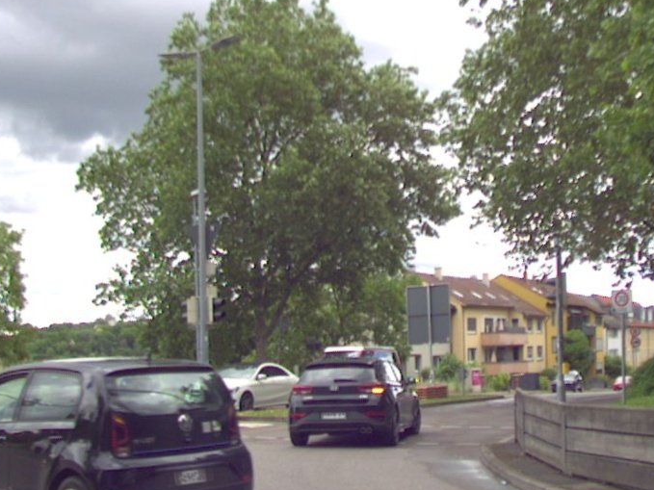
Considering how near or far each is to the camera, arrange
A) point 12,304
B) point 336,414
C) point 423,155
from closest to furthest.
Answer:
point 336,414
point 423,155
point 12,304

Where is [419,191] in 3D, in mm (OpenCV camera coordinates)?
(4487, -2484, 46731)

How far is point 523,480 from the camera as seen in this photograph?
10057mm

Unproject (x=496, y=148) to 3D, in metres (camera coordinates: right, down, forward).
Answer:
(5.87, -3.19, 33.67)

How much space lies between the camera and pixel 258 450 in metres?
6.89

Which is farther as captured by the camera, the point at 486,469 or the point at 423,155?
the point at 423,155

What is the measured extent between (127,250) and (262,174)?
796cm

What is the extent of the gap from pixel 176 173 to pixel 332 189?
6396 mm

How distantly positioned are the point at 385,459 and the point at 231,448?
6.23 m

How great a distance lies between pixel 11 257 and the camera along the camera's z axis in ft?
168

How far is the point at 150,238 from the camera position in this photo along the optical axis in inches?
1827

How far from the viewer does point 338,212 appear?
132 ft

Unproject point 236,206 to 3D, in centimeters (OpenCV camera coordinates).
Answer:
(-384, -154, 4118)

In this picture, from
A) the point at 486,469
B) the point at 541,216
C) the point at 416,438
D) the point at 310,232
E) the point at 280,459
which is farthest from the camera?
the point at 310,232

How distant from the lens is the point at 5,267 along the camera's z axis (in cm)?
5138

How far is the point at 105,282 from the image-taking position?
4157cm

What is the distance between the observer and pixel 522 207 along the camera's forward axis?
113 ft

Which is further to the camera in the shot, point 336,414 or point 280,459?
point 336,414

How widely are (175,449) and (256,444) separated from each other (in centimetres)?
61

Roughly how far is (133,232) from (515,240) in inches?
829

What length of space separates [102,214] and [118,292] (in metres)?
5.61

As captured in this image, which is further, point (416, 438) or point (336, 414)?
point (416, 438)

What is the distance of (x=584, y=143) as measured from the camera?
3079 centimetres
